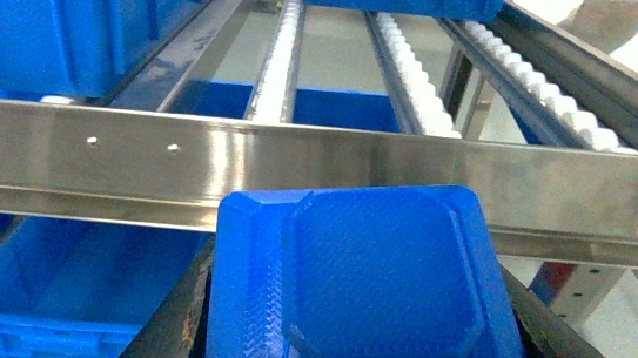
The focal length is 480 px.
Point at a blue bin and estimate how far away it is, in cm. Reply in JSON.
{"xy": [360, 304], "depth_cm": 6.4}
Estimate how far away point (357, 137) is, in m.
0.325
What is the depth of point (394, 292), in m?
0.066
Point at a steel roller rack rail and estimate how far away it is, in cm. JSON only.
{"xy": [118, 160], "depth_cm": 33.9}
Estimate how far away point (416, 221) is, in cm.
7.2
